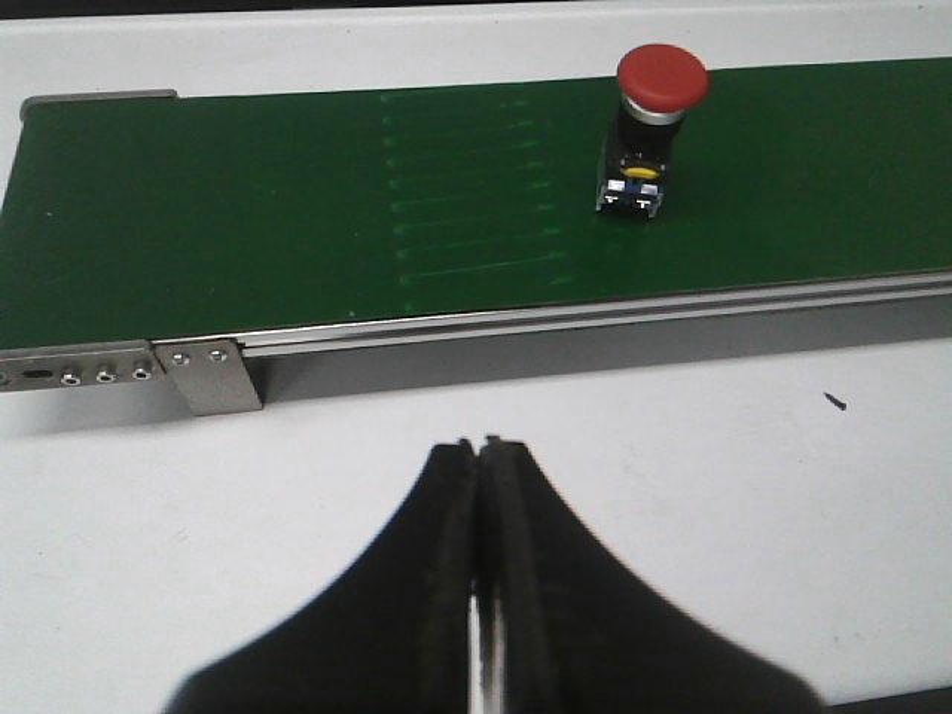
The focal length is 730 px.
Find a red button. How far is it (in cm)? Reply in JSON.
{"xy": [662, 78], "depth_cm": 30.5}
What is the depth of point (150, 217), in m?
0.346
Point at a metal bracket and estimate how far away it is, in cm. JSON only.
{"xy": [206, 371], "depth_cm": 33.1}
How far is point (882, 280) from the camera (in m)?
0.347
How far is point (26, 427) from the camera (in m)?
0.362
